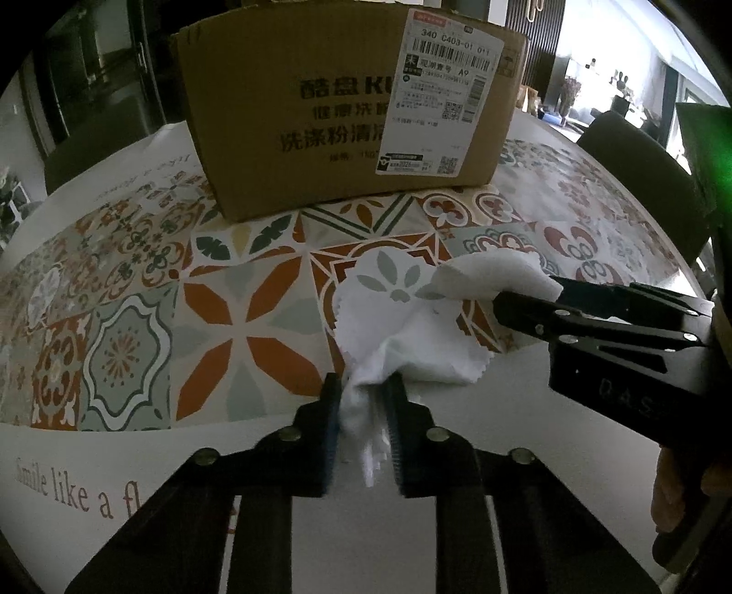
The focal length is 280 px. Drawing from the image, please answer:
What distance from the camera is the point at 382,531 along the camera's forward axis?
0.093m

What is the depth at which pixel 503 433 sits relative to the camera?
11.6 cm

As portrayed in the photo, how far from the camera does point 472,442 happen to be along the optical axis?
0.114 metres

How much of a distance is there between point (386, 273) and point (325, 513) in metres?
0.133

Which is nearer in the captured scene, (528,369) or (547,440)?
(547,440)

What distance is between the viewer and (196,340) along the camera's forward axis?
13.9 cm

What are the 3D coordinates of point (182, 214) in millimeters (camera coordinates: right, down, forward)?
(-161, -86, 203)

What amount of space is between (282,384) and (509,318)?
0.118 meters

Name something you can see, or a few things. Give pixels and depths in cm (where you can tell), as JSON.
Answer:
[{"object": "thin white cloth", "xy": [403, 328], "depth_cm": 14.5}, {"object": "dark chair", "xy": [641, 150]}, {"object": "tiled-pattern mat", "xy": [137, 292], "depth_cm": 15.7}, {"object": "brown cardboard box", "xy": [348, 114], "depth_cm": 14.2}, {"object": "towel", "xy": [494, 273], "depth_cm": 13.3}]

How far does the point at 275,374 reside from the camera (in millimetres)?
131

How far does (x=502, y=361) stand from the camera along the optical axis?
5.39 inches

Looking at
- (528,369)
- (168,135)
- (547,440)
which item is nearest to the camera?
(547,440)

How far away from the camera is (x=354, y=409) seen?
119mm

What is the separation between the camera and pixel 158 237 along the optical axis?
188 mm

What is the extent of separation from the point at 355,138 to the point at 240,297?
0.408 feet

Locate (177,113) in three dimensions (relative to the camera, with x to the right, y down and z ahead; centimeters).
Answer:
(-97.3, -104.2, 95.8)

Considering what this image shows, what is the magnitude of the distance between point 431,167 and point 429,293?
4.25 inches
